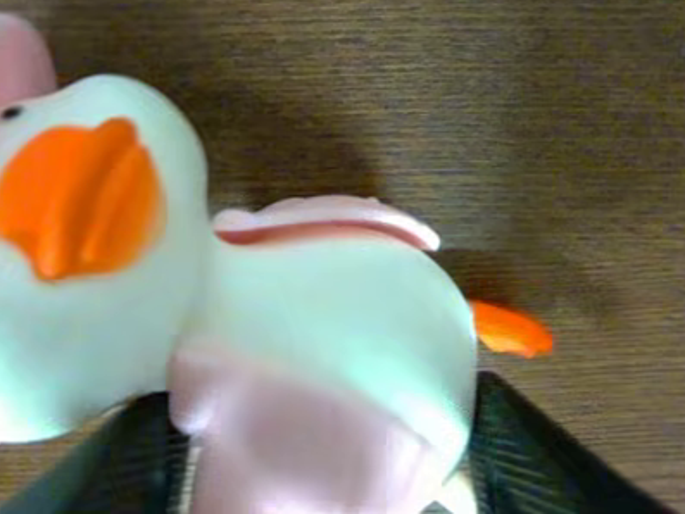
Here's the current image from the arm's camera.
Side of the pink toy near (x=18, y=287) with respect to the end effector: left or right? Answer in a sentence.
In this image, the pink toy near (x=18, y=287) sits on the gripper's left.

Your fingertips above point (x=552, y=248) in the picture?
No.

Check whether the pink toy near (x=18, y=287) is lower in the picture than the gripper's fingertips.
No.

